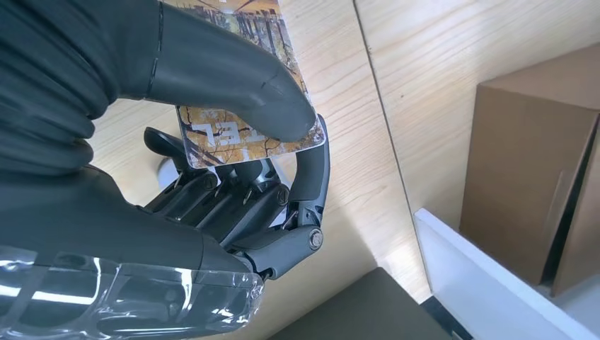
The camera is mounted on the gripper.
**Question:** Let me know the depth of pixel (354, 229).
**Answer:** 10.9 in

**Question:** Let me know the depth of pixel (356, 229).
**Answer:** 11.0 in

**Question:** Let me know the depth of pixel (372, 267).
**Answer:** 12.4 in

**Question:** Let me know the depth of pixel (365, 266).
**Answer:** 12.2 in

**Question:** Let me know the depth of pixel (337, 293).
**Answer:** 12.3 in

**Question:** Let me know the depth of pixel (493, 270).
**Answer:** 9.0 in

